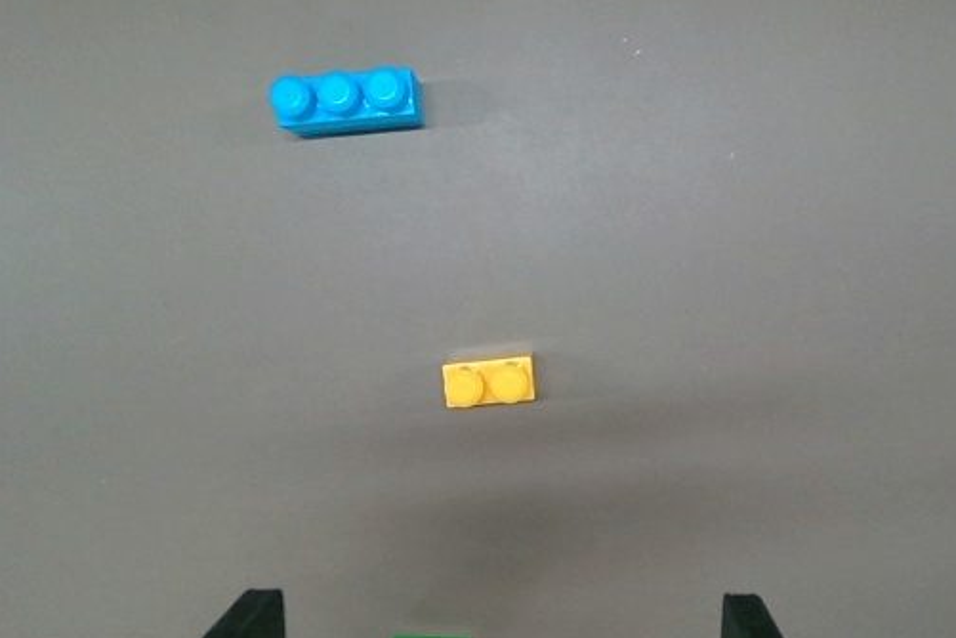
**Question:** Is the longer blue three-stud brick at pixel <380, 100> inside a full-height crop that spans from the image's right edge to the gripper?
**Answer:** No

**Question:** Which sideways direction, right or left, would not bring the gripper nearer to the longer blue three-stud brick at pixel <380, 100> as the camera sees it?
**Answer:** Right

